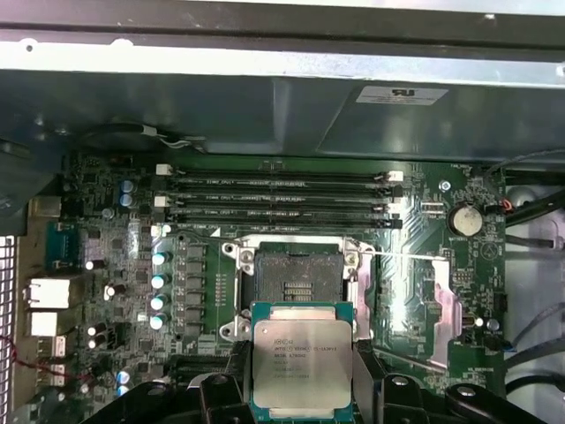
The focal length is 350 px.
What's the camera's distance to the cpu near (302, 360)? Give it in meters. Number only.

0.15

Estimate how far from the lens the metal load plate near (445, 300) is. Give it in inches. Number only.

7

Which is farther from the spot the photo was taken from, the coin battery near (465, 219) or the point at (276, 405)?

coin battery near (465, 219)

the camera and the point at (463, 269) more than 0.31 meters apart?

No

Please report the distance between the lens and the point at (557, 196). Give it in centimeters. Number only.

25

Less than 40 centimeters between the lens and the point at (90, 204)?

Yes

